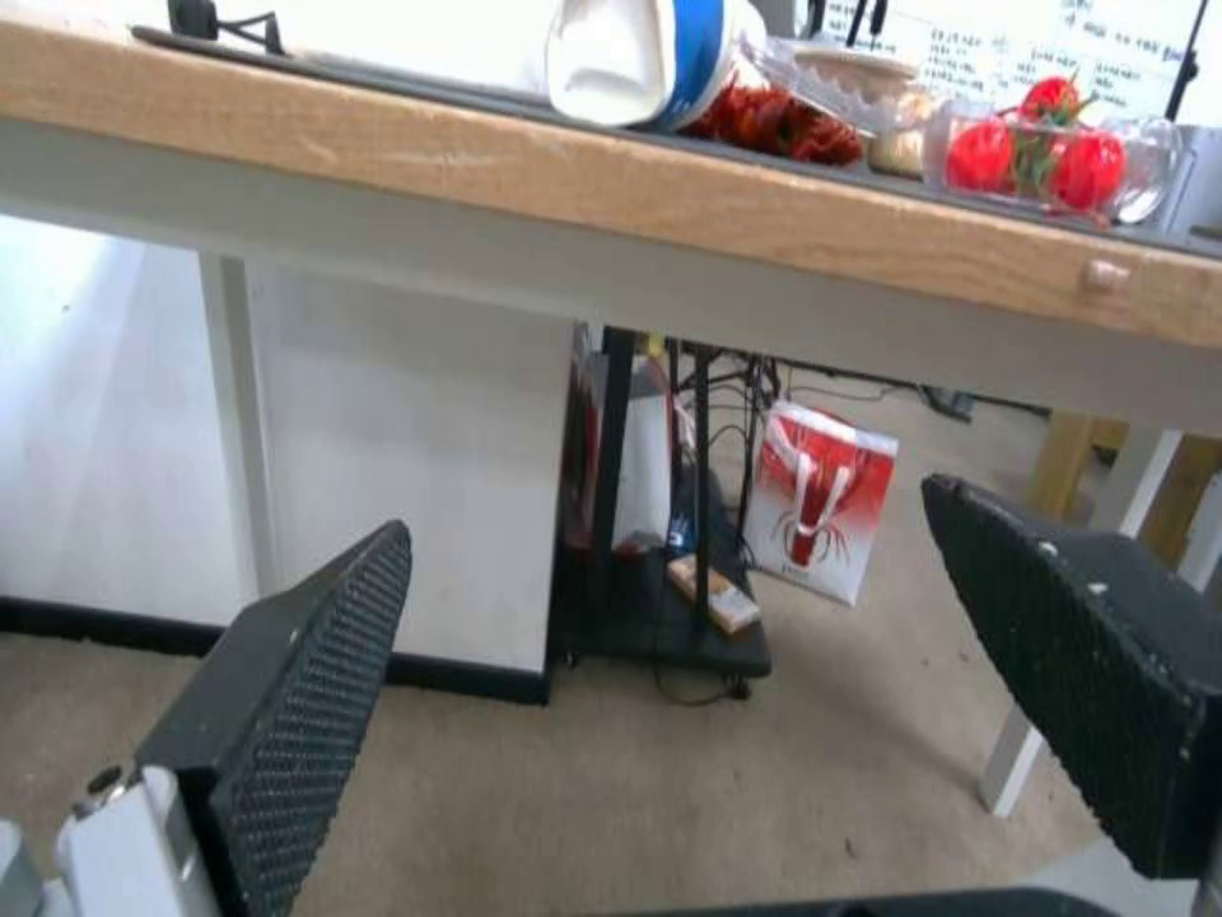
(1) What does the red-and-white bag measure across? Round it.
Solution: Looks like 1 foot.
